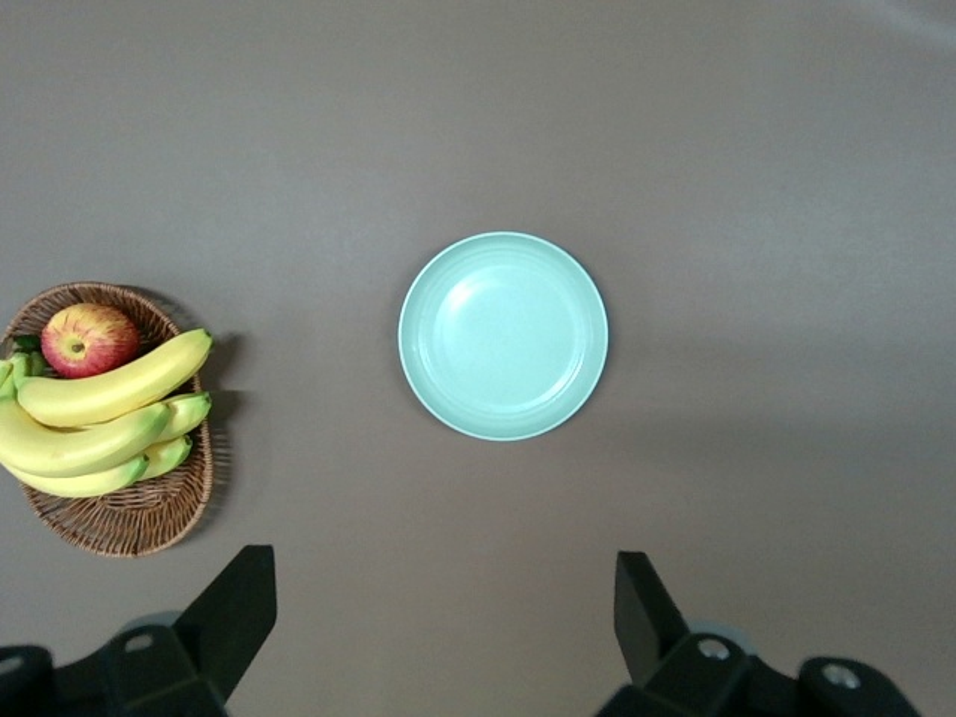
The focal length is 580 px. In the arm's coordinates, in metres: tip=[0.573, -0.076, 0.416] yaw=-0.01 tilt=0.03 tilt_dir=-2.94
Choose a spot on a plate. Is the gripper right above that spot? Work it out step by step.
Plate: pixel (502, 324)
Going straight down, the gripper lands at: (487, 387)
Error right in the image ~ 0.016 m
Error up in the image ~ 0.062 m
Image right, in the arm's axes = (cos(yaw), sin(yaw)) = (cos(-0.01), sin(-0.01)) = (1.000, -0.010)
Image up, in the arm's axes = (-sin(yaw), cos(yaw)) = (0.010, 1.000)
Move = error right * image right + error up * image up = 0.016 * (1.000, -0.010) + 0.062 * (0.010, 1.000) = (0.017, 0.062) m
Goal = tip + move = (0.573, -0.076) + (0.017, 0.062) = (0.590, -0.014) m
Distance to move = sqrt(0.017**2 + 0.062**2) = 0.064 m
Lined up (within 0.02 m)? 0.064 >= 0.02, so no
